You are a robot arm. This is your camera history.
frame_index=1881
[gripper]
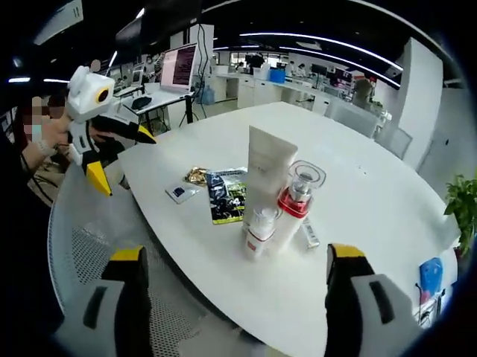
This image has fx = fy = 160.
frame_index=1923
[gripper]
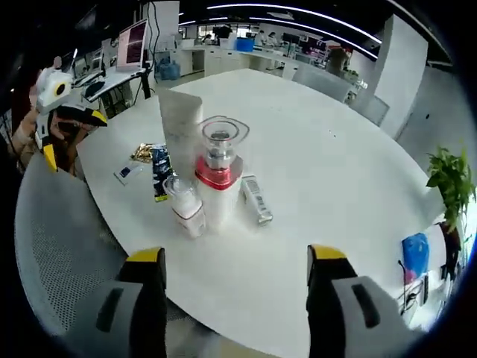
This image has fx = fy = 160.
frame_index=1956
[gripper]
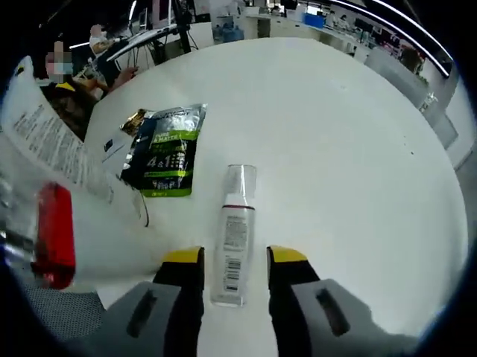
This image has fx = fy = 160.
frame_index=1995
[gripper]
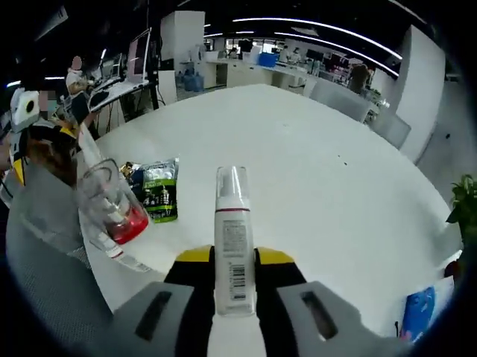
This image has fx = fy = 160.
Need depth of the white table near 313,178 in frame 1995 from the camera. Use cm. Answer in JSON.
{"value_cm": 31.6}
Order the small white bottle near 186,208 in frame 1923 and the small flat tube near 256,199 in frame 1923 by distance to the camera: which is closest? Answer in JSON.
{"value": "small white bottle"}
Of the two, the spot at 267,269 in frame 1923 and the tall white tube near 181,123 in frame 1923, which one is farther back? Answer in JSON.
{"value": "spot at 267,269 in frame 1923"}
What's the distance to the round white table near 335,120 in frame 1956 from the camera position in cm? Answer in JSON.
{"value_cm": 20.6}
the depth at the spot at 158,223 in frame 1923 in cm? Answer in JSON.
{"value_cm": 22.3}
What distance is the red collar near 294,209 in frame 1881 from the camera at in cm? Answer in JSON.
{"value_cm": 16.3}
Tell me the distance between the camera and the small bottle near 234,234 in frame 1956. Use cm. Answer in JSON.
{"value_cm": 11.2}
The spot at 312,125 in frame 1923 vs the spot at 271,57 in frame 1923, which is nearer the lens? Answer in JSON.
{"value": "spot at 312,125 in frame 1923"}
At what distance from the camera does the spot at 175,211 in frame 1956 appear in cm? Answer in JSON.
{"value_cm": 15.1}
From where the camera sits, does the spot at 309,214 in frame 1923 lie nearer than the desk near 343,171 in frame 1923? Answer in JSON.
{"value": true}
